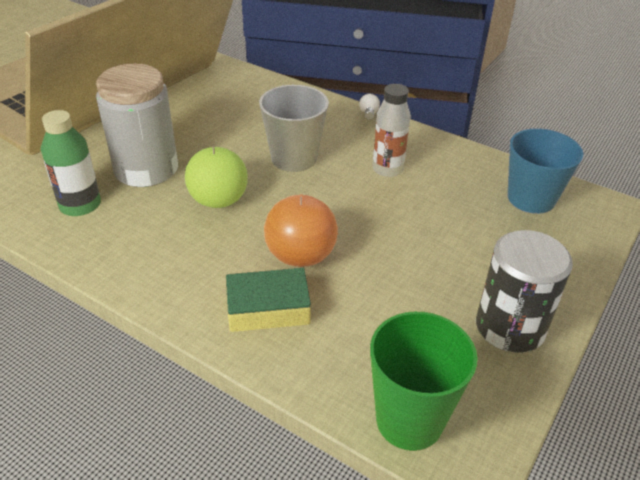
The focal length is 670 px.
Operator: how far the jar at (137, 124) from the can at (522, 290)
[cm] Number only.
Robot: 48.8
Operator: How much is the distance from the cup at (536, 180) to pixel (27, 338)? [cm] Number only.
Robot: 116.8
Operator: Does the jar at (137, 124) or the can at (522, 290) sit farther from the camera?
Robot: jar
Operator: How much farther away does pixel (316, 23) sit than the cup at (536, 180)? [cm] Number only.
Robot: 91.4
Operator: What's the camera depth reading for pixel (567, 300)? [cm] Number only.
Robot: 75.4
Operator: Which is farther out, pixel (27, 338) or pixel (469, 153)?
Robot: pixel (27, 338)
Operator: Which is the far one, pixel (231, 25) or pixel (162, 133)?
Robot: pixel (231, 25)
